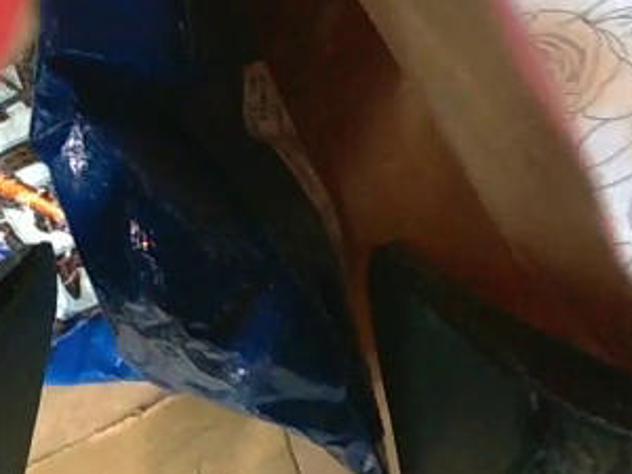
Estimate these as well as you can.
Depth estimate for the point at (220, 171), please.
14.9 cm
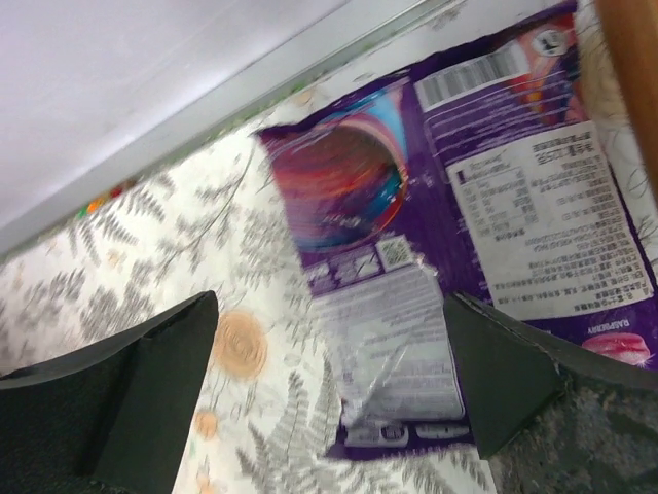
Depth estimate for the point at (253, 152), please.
21.9 cm
